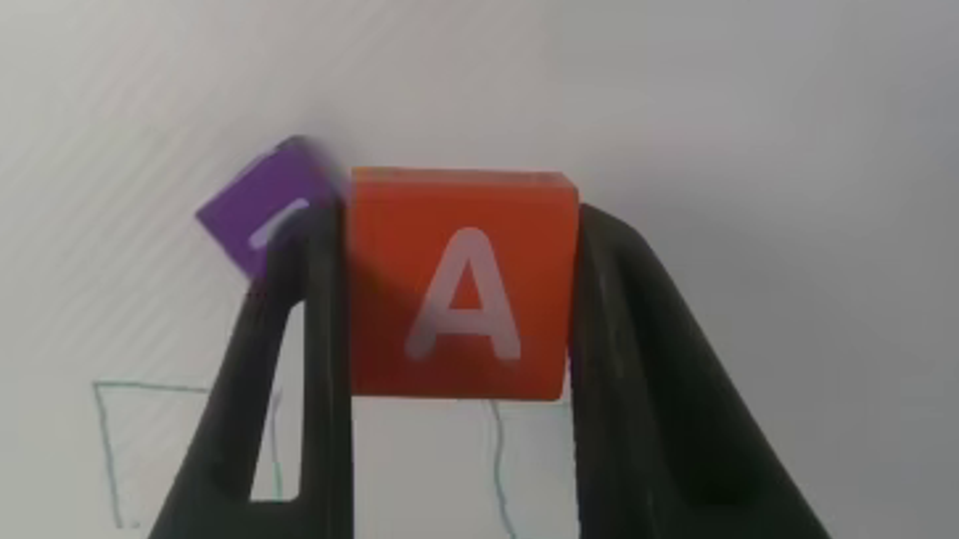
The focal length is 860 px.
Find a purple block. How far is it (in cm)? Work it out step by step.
Position in the image: (284, 183)
Edge pixels: (222, 248), (321, 160)
Size in the image = √((321 − 222)² + (248 − 160)²) = 132 px
Actual size ≈ 3.2 cm
Distance = focal length × actual size ÷ size in the image = 860 × 3.2 ÷ 132 = 20.8 cm
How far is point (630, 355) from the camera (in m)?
0.094
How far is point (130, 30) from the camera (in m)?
0.214
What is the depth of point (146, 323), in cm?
23.4
